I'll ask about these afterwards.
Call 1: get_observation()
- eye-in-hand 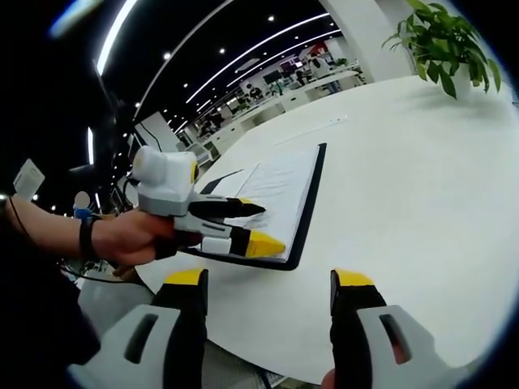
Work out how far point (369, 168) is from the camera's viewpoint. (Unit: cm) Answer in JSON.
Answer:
{"result_cm": 24.2}
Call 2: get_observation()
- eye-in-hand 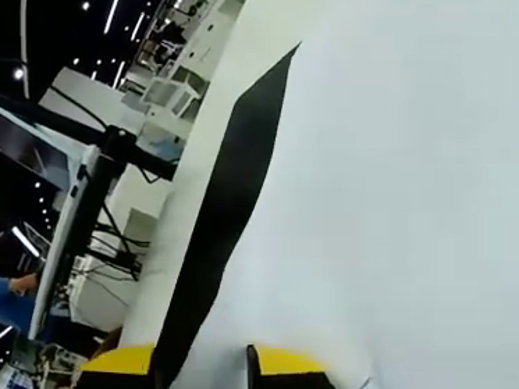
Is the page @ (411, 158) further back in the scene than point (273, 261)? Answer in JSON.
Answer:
{"result": false}
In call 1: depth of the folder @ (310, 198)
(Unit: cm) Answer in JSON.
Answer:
{"result_cm": 26.9}
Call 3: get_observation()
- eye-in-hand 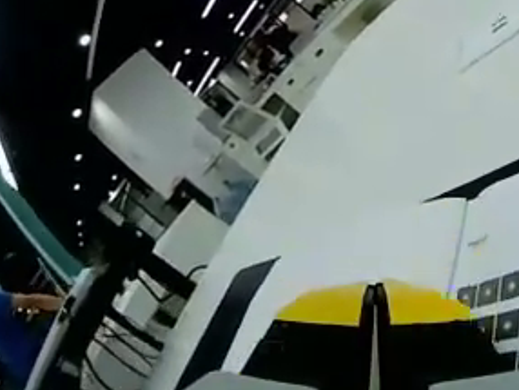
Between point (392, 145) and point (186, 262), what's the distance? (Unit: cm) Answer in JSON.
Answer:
{"result_cm": 183.3}
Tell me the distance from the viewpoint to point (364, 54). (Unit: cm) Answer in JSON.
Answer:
{"result_cm": 63.1}
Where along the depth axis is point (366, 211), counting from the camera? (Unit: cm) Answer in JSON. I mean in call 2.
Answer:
{"result_cm": 10.9}
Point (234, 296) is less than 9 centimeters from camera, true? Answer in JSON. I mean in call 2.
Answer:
{"result": false}
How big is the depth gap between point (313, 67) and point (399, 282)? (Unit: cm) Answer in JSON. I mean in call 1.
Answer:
{"result_cm": 317.5}
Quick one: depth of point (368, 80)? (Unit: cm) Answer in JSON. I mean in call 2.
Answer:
{"result_cm": 14.2}
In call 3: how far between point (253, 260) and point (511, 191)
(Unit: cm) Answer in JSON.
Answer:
{"result_cm": 29.9}
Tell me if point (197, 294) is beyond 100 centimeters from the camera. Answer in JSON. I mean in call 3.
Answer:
{"result": false}
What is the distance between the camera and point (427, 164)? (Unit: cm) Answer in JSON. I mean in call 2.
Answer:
{"result_cm": 9.2}
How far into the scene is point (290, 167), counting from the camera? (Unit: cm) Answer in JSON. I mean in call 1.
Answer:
{"result_cm": 37.3}
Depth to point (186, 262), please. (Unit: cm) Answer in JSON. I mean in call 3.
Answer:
{"result_cm": 198.5}
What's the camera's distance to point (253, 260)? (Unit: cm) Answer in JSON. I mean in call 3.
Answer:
{"result_cm": 39.3}
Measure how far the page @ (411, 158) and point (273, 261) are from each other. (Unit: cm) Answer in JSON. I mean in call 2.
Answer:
{"result_cm": 8.3}
